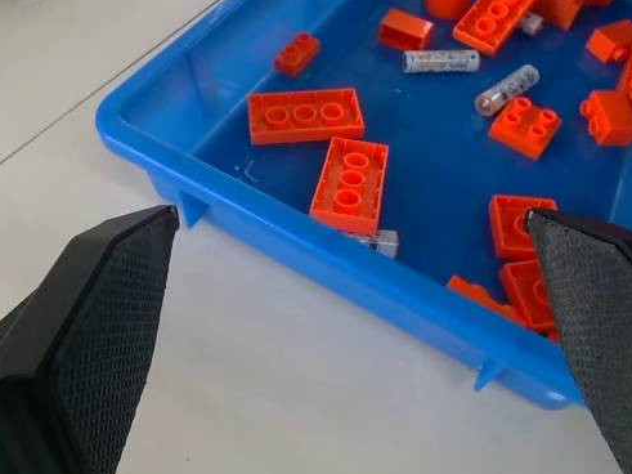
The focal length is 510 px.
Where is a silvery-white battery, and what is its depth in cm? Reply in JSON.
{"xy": [422, 61], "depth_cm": 29.2}
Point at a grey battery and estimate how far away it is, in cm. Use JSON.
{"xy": [525, 79], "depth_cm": 28.4}
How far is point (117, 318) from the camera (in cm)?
7.2
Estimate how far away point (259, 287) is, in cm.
21.9
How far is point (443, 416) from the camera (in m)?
0.192
